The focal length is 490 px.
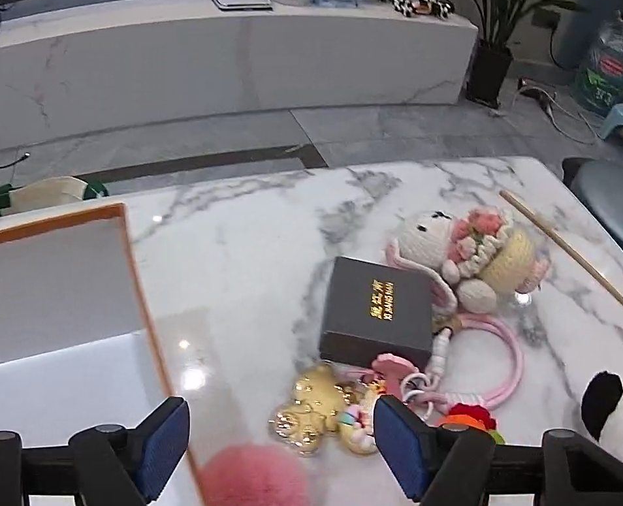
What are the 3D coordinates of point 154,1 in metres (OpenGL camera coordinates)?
(-0.436, 0.730, -1.211)

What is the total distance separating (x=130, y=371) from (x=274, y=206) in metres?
0.208

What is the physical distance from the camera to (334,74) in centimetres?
139.0

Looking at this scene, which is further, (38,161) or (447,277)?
(38,161)

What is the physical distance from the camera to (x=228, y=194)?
17.78 inches

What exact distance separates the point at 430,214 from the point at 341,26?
1093 mm

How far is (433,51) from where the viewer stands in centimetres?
144.6

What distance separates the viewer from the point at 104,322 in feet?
0.994

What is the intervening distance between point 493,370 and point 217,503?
0.759 ft

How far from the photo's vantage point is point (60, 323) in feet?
0.938

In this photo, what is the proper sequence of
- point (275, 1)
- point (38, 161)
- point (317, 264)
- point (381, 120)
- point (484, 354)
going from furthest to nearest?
point (381, 120), point (275, 1), point (38, 161), point (317, 264), point (484, 354)

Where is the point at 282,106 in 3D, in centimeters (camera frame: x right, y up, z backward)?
(-8.3, 43.9, -140.7)

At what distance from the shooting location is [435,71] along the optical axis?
1503 millimetres

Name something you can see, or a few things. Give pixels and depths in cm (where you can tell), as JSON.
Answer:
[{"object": "orange-rimmed white box", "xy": [126, 273]}, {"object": "dark gift box", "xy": [377, 312], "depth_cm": 32.8}, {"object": "long white media bench", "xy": [152, 51], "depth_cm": 113.9}, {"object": "gold bear charm", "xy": [315, 410], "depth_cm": 29.7}, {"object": "thin wooden stick", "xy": [578, 258], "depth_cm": 45.6}, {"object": "crocheted doll", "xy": [465, 253], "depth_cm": 34.8}]

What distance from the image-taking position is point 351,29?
51.26 inches

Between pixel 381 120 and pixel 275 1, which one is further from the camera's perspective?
pixel 381 120

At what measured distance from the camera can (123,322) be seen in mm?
311

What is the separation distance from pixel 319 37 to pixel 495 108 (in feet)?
2.555
